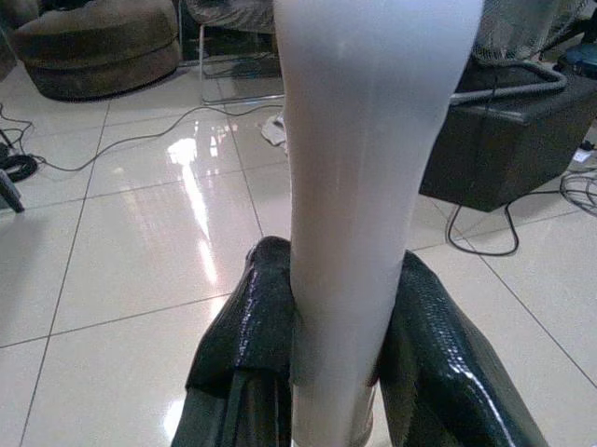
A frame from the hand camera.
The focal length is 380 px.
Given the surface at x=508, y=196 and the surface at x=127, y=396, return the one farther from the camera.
the surface at x=508, y=196
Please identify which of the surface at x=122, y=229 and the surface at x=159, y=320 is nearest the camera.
the surface at x=159, y=320
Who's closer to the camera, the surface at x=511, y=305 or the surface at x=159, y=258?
the surface at x=511, y=305
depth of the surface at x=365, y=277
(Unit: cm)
6.1 cm
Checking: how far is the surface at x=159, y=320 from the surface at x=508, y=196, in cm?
97.2 cm
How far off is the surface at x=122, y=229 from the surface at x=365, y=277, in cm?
112.0 cm
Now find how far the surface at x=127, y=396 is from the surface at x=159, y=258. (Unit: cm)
35.1 cm
